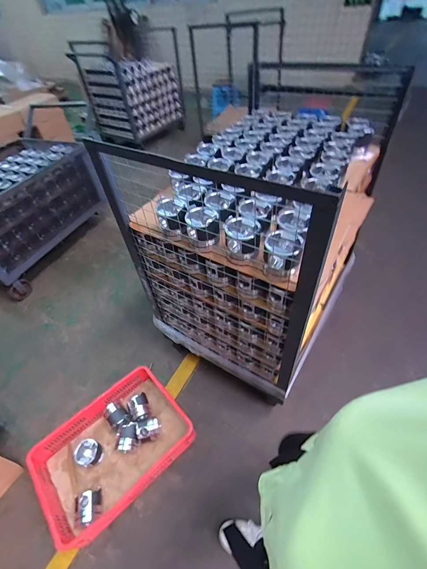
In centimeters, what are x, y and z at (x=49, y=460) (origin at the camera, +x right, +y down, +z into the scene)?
(-73.7, 79.5, 123.9)

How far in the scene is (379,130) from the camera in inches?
46.91

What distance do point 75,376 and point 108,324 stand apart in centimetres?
35.1

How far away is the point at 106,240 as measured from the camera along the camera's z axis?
87.38 inches

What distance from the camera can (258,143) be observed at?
3.594 feet

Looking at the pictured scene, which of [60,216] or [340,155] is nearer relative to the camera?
[340,155]

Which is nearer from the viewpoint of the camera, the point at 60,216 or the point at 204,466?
the point at 204,466

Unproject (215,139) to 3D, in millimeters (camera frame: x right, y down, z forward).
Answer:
(6, -600, 1137)

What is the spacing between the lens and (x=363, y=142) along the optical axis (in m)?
1.14

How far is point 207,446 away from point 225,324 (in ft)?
2.21

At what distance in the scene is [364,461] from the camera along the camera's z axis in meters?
0.23

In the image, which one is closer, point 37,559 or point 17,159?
point 37,559

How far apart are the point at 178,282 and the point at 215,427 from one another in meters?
0.79

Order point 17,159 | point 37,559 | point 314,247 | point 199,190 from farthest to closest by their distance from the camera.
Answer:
point 17,159 > point 37,559 > point 199,190 > point 314,247

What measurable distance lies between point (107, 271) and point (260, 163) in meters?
1.64

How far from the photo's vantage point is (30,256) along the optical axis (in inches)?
75.86

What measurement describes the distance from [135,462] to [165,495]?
0.667ft

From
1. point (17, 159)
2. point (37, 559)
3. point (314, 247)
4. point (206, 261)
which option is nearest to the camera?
point (314, 247)

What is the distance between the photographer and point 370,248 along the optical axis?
1.66 meters

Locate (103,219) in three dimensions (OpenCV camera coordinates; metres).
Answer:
(-0.879, -0.517, 2.190)

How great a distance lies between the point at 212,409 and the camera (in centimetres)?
138.7

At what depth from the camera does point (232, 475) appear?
4.066 ft

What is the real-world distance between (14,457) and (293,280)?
153.5 cm
